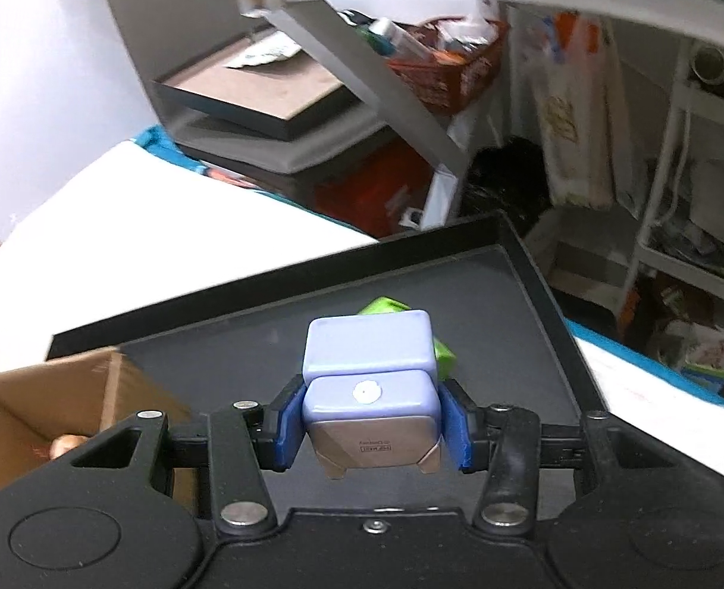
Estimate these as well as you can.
Is a lavender box-shaped toy in the frame? Yes
